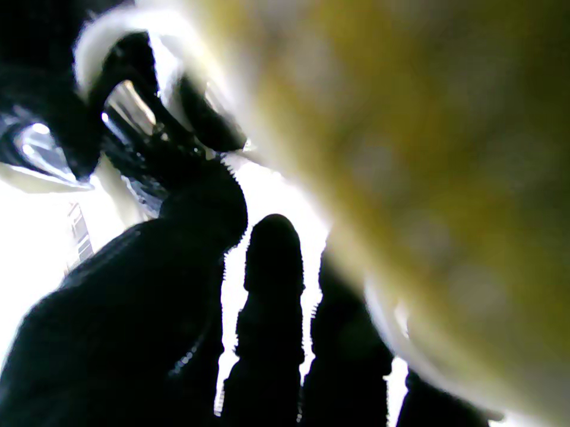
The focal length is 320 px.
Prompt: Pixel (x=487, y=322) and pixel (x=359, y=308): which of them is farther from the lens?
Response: pixel (x=359, y=308)

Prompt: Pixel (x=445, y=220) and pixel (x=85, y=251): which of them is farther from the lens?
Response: pixel (x=85, y=251)

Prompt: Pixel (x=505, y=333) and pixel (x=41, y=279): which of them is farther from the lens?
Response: pixel (x=41, y=279)

